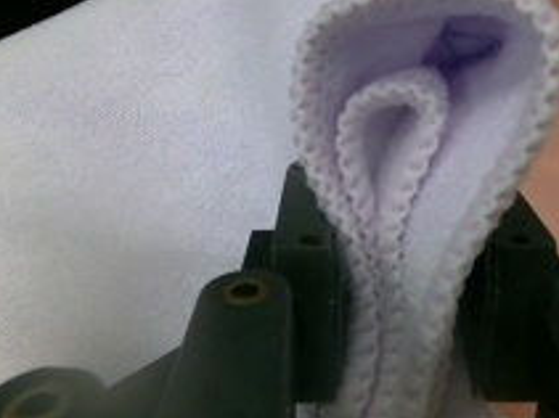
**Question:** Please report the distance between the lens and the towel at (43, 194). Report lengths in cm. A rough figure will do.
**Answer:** 15 centimeters.

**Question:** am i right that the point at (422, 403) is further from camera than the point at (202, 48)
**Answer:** No.

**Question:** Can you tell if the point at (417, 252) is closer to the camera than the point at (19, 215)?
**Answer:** Yes.

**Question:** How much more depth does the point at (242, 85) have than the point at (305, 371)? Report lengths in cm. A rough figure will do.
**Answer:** 8 centimeters.

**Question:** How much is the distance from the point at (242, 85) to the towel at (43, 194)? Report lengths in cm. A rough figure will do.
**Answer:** 6 centimeters.

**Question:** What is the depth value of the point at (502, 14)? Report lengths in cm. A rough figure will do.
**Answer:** 7 centimeters.

